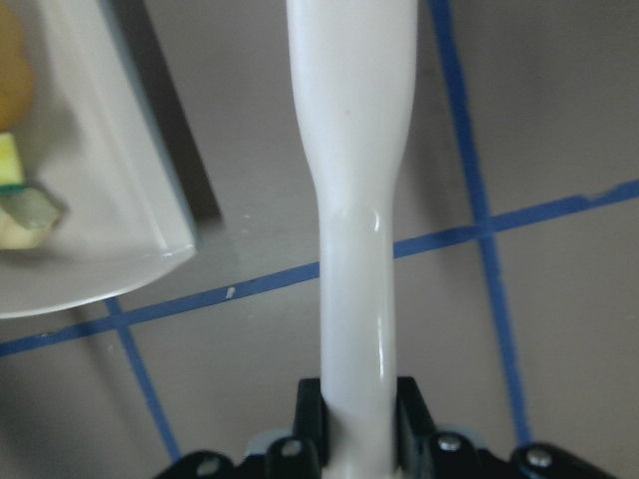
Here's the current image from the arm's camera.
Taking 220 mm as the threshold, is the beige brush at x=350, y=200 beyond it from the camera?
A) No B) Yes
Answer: A) No
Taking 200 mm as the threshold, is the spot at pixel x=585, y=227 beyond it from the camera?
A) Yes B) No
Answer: A) Yes
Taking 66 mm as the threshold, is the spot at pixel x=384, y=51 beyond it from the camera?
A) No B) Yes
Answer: B) Yes
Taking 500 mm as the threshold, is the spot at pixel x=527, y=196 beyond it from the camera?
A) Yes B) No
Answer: B) No
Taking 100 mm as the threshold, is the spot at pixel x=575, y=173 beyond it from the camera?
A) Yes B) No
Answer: A) Yes
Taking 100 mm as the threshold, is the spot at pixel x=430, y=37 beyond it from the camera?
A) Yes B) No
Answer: A) Yes
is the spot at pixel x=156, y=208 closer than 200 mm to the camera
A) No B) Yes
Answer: A) No
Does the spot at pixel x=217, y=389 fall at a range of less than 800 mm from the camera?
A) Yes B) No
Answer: A) Yes
